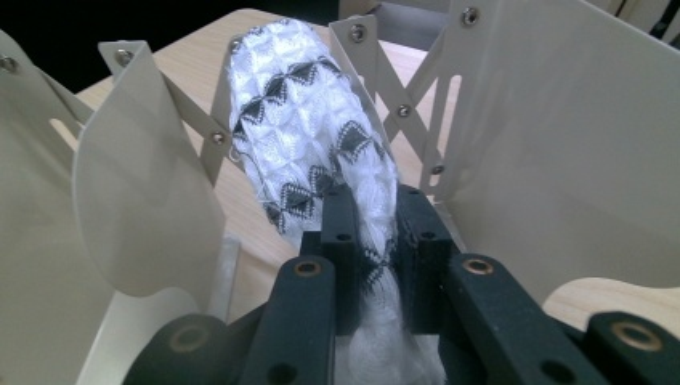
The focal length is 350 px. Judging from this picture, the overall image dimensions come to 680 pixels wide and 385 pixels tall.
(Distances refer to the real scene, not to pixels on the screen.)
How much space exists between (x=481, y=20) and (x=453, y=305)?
158 millimetres

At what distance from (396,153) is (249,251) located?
155 mm

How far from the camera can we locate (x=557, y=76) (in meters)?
0.150

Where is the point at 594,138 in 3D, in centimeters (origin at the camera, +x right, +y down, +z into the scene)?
(10.3, -2.1, 14.0)

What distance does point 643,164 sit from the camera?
0.124 meters

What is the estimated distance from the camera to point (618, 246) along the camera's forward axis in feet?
0.460

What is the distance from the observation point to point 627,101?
124 millimetres

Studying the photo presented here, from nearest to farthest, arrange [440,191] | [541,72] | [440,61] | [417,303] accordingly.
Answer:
[417,303] < [541,72] < [440,61] < [440,191]

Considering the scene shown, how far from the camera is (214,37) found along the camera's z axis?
51.0cm

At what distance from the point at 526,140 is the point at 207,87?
0.366 meters

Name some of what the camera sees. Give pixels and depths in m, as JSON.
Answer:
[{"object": "expanding divider rack", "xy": [554, 137], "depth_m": 0.159}]

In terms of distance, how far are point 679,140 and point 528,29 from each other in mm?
78

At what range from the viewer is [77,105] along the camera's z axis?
178mm

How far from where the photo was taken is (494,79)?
19.0 centimetres

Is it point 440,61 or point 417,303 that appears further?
point 440,61

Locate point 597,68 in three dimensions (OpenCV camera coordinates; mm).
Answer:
(98, -47, 131)

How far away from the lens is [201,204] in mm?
211

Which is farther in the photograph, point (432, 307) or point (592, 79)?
point (592, 79)
